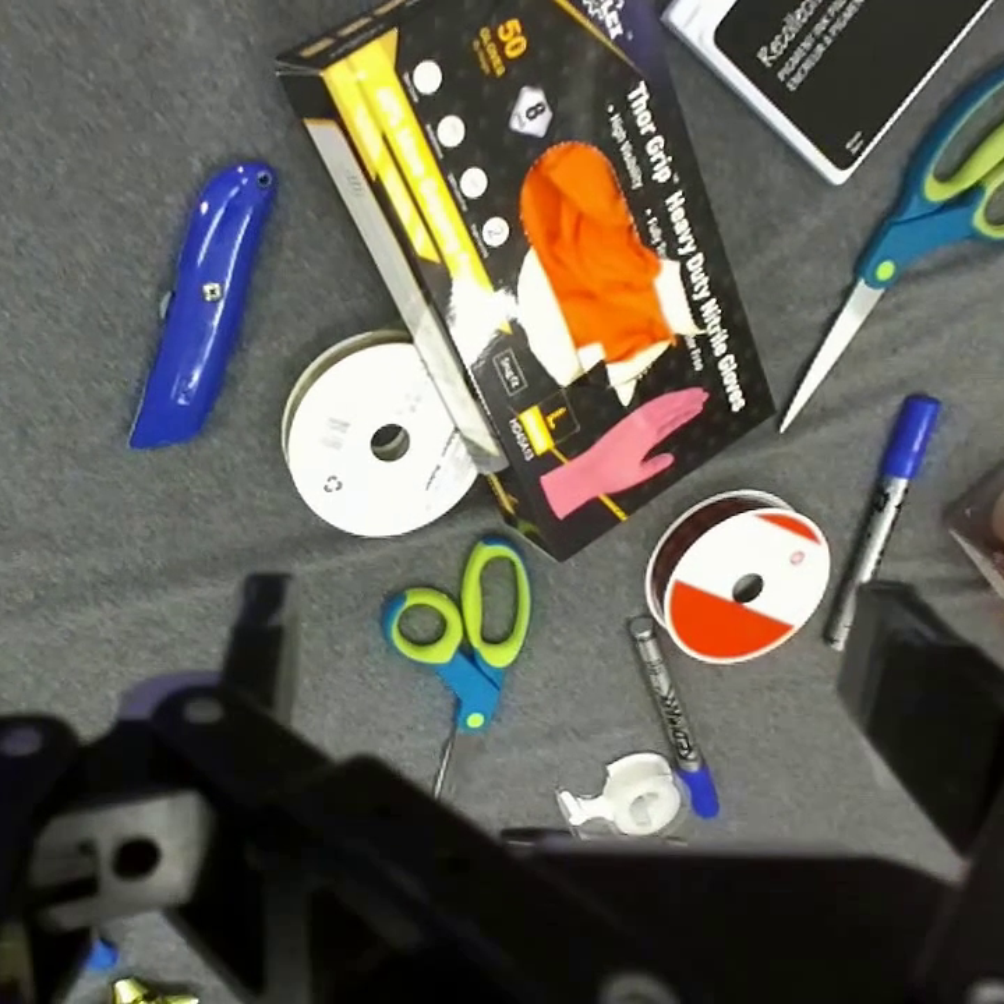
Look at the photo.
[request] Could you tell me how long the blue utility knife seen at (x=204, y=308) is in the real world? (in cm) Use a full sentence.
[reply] End to end, the blue utility knife seen at (x=204, y=308) spans about 13.3 cm.
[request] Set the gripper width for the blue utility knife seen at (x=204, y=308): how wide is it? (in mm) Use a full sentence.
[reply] The blue utility knife seen at (x=204, y=308) has a width of 33 mm.
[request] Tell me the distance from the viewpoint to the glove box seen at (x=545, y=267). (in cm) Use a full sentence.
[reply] The z-distance from the camera to the glove box seen at (x=545, y=267) is 41.9 cm.
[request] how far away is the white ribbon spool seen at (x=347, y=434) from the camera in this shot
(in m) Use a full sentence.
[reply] Looking through the camera, the white ribbon spool seen at (x=347, y=434) is about 0.489 m away.
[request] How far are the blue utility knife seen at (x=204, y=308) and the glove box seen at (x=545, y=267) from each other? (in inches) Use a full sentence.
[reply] The distance of the blue utility knife seen at (x=204, y=308) from the glove box seen at (x=545, y=267) is about 6.0 in.
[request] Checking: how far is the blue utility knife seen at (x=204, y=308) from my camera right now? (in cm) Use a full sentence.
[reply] The camera sees the blue utility knife seen at (x=204, y=308) at a depth of 45.6 cm.
